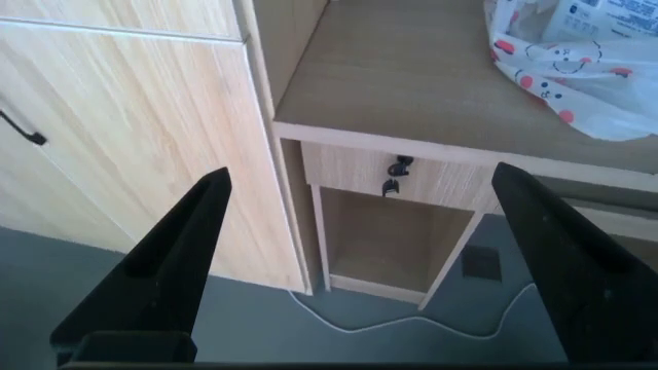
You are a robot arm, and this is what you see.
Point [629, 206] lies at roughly forty-seven centimetres from the camera.
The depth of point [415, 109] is forty-five centimetres.
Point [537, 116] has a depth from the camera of forty-four centimetres.
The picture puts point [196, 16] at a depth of thirty-four centimetres.
